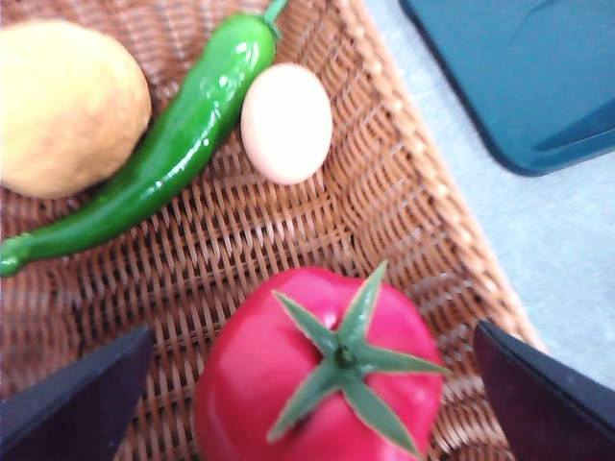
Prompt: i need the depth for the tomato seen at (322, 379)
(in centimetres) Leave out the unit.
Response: 12.3

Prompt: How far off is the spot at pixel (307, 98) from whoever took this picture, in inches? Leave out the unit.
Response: 7.8

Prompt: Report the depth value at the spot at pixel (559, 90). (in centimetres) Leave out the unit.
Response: 27.6

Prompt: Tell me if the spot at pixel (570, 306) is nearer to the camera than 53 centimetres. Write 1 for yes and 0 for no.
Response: 1

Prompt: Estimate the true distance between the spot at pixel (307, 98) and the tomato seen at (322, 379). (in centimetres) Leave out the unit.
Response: 12.7

